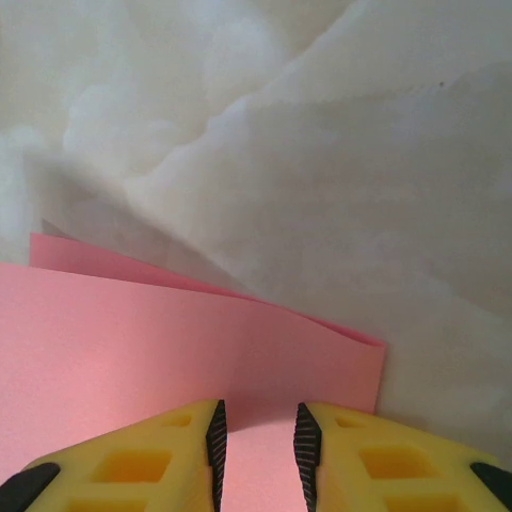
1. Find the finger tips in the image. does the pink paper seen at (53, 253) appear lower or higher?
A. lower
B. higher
B
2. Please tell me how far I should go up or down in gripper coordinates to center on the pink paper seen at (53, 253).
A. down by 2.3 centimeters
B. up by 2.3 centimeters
B
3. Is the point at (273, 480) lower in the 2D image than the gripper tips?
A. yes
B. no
A
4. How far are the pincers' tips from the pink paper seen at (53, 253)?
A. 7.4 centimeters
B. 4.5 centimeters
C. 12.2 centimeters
A
